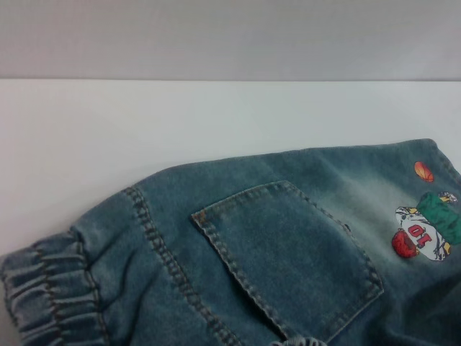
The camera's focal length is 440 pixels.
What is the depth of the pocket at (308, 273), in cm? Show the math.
Physical size ≈ 12.0 cm
Opposite edges: (240, 192), (349, 321)
Size in pixels = sqrt((349 - 240)^2 + (321 - 192)^2) = 169 px
Distance from the camera = focal length * physical size / size in pixels = 440 * 12.0 / 169 = 31.2 cm
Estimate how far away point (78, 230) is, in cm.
24.0
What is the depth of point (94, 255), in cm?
24.0
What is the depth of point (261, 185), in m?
0.356
